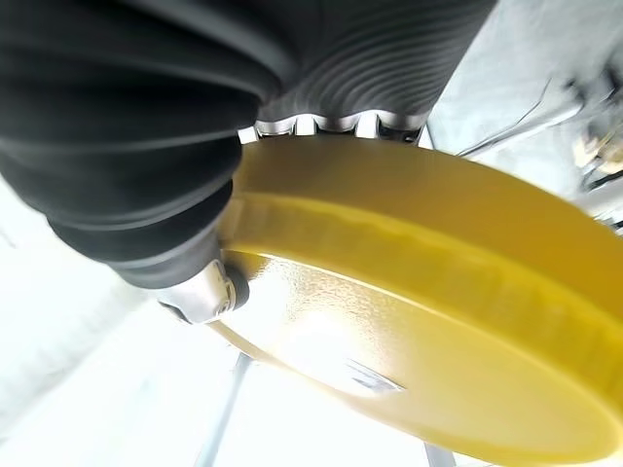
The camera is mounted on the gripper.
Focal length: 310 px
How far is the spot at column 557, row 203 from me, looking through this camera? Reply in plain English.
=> The range from the camera to the spot at column 557, row 203 is 0.084 metres.
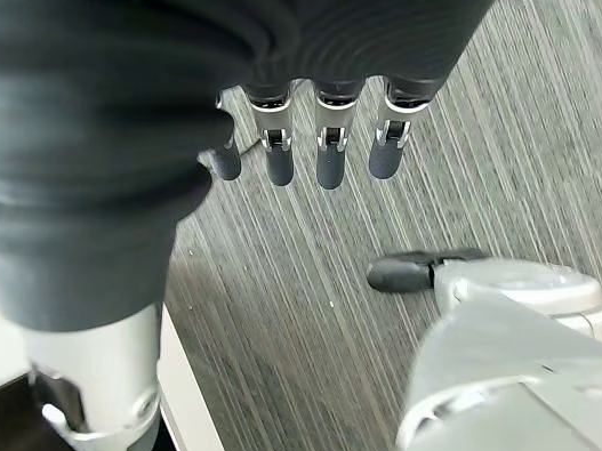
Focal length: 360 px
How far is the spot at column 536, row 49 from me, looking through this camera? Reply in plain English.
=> The range from the camera to the spot at column 536, row 49 is 0.557 metres.
